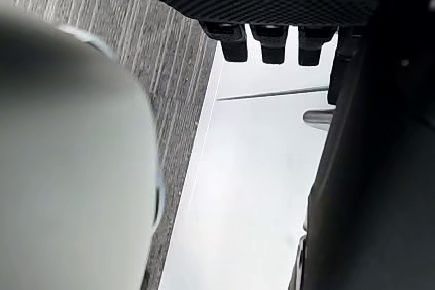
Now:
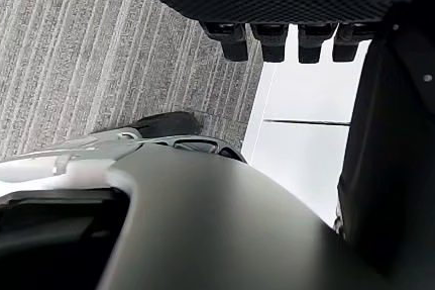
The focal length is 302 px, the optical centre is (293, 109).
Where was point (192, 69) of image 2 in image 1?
[138, 47]
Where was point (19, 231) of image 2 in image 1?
out of view
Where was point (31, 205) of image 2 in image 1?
out of view
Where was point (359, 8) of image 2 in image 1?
on the gripper
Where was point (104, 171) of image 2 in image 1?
out of view
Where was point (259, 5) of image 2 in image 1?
on the gripper
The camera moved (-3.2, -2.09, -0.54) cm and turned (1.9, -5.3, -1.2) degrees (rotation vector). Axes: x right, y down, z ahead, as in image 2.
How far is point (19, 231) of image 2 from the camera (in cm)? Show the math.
Match in image 1: out of view, so can't triangulate
Estimated depth ~ 7.4 cm
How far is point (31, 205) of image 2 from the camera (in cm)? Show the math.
Match in image 1: out of view, so can't triangulate
Estimated depth ~ 8.2 cm
